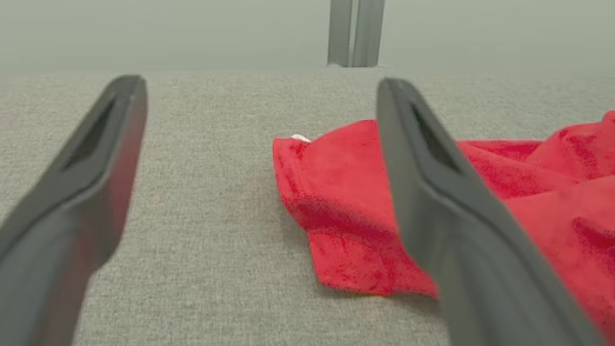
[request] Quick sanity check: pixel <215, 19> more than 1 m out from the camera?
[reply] no
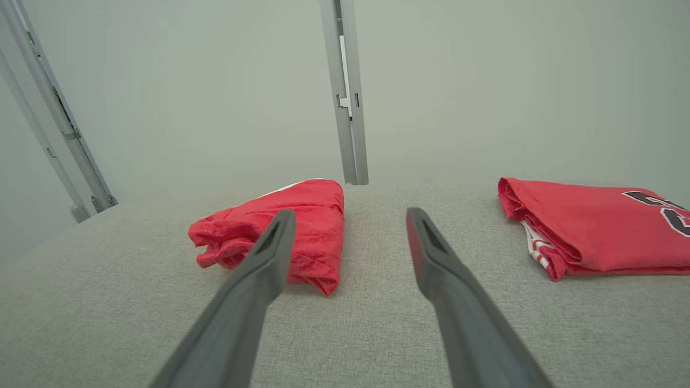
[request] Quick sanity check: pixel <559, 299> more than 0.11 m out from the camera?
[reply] yes
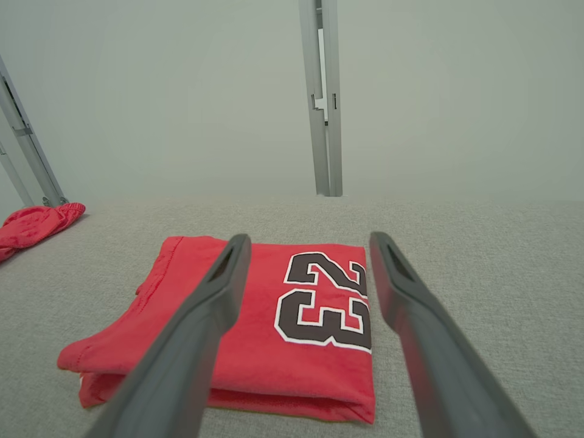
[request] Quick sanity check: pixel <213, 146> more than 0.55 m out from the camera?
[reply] yes
